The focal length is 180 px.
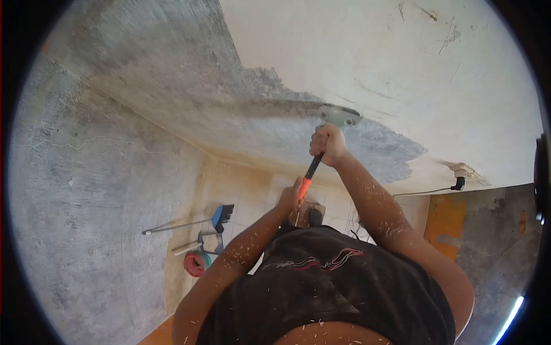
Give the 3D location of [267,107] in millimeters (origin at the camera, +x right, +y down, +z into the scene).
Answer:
(-32, -192, 458)

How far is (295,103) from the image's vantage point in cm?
39.9

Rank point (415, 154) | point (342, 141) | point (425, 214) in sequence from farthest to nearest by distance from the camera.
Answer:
point (425, 214) > point (415, 154) > point (342, 141)

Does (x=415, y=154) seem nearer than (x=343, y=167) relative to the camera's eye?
No

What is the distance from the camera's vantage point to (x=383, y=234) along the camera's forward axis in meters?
0.31

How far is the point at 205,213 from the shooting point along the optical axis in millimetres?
1825

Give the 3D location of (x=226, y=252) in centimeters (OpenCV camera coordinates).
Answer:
(-12.6, 17.8, 38.4)

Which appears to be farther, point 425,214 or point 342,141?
point 425,214

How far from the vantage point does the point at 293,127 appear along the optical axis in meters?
0.55

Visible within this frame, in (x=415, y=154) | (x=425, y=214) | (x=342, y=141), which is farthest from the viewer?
(x=425, y=214)

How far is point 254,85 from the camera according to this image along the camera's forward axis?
356 millimetres

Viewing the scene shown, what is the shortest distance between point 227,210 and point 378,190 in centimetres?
172.3

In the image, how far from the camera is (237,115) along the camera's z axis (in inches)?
21.98

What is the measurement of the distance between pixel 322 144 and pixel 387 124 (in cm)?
17.4

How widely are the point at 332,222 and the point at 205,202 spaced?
1369 mm

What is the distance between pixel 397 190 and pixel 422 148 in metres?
0.62

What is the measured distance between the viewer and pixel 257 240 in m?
0.42

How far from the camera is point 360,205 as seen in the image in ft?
1.20

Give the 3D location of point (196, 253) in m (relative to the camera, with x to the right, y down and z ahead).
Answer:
(-0.957, 0.874, 1.765)

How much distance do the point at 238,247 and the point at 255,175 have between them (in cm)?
150.0

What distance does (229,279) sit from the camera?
0.27m

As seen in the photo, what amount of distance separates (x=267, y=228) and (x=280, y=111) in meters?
0.32
